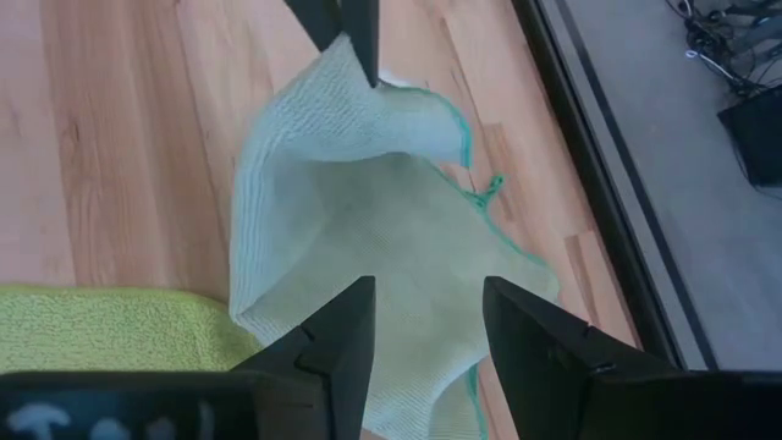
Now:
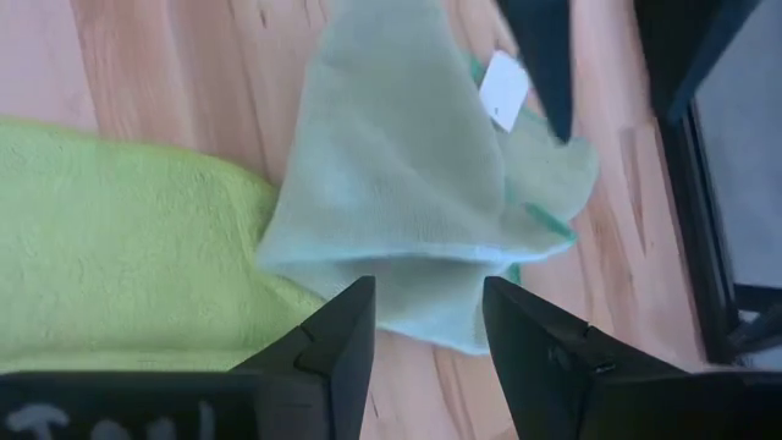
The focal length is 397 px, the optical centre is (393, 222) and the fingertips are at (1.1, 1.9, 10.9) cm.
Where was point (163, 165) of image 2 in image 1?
[117, 305]
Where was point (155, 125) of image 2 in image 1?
[130, 273]
